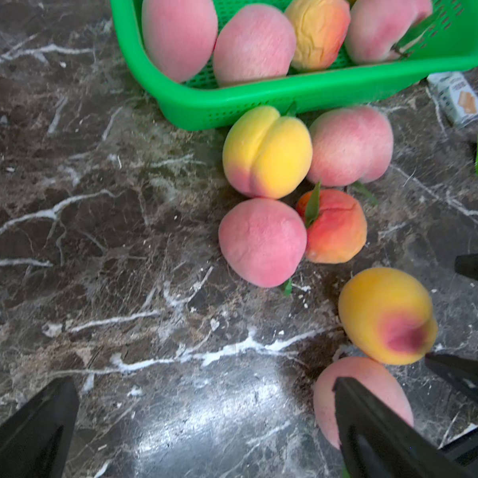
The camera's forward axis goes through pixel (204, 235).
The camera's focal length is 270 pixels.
Query: Where in 3D space is the white snack packet, relative to the camera? Use the camera axes x right, y down, z forward and give the answer in m.
Result: (0.341, -0.162, 0.353)
Query: Using the camera axes x right, y down, z forward, what are the x, y, z coordinates of the peach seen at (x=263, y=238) in m?
Result: (0.049, 0.000, 0.221)
Query: Identify the leaf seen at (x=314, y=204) and give its position relative to the camera as x, y, z in m, using the axes x right, y down, z forward.
Result: (0.102, -0.028, 0.249)
